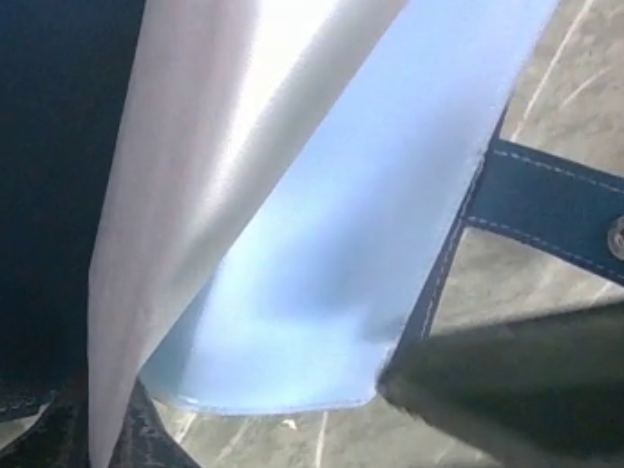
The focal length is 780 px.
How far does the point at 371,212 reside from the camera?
152 millimetres

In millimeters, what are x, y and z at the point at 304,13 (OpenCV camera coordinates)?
(-2, -30, 110)

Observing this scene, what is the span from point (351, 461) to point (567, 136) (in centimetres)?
10.3

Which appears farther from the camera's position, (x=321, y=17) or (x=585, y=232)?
(x=585, y=232)

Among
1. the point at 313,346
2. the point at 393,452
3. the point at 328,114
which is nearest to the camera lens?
the point at 328,114

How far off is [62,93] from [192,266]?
0.111ft

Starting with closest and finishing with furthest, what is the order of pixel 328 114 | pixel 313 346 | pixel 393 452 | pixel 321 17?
1. pixel 321 17
2. pixel 328 114
3. pixel 313 346
4. pixel 393 452

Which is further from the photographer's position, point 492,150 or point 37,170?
point 492,150

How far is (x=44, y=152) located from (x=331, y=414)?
0.114 metres

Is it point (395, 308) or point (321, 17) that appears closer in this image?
point (321, 17)

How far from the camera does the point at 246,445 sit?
7.35 inches

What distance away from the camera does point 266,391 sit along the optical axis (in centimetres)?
15.4

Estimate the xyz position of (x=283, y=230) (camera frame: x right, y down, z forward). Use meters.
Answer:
(-0.006, -0.001, 0.141)

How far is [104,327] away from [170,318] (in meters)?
0.016

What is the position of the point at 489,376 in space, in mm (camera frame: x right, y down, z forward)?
(32, 27, 153)

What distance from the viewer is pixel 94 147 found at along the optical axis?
0.413ft

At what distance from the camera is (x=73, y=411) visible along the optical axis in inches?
4.29

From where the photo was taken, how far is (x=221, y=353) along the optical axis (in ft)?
0.476

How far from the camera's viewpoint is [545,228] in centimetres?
17.5

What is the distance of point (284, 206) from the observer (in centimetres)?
13.8

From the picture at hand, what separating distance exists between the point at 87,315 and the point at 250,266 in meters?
0.031

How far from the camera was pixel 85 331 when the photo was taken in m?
0.138
